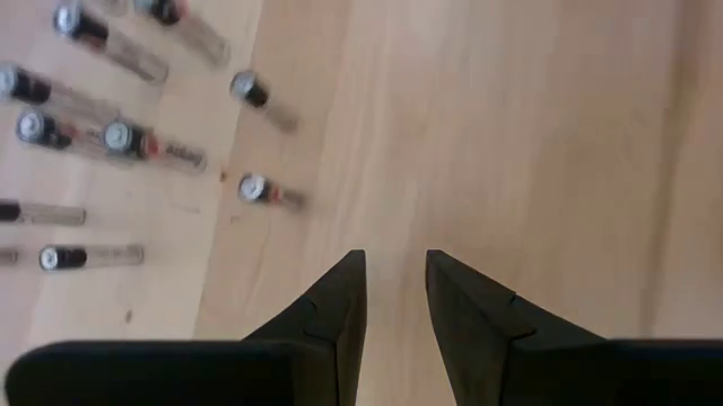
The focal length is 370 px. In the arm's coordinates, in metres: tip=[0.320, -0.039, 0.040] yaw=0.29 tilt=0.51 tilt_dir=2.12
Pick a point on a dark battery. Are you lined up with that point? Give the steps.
Dark battery: at (24, 88)
Where the gripper would land: (405, 266)
Offset right in the image ≈ -0.155 m
Offset up in the image ≈ 0.073 m
Image right, in the arm's axes = (cos(yaw), sin(yaw)) = (cos(0.29), sin(0.29)) = (0.958, 0.286)
Image up, in the arm's axes = (-sin(yaw), cos(yaw)) = (-0.286, 0.958)
Move = offset right × image right + offset up × image up = -0.155 × (0.958, 0.286) + 0.073 × (-0.286, 0.958) = (-0.169, 0.026) m
New position = tip + move = (0.320, -0.039) + (-0.169, 0.026) = (0.151, -0.013) m
Distance to move = √((-0.169)² + 0.026²) = 0.171 m
Lined up (within 0.02 m)? 0.171 ≥ 0.02, so no
